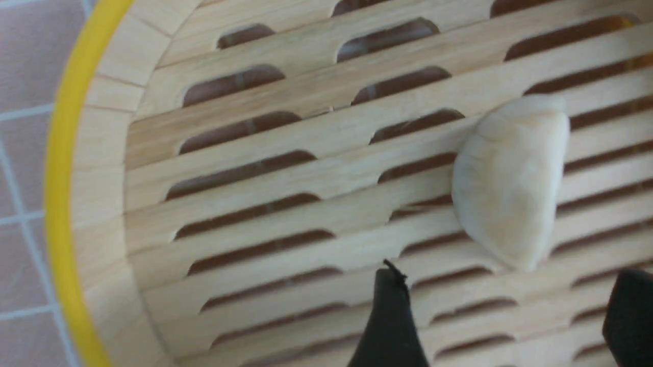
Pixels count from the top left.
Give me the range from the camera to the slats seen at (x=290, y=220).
about 0.172m
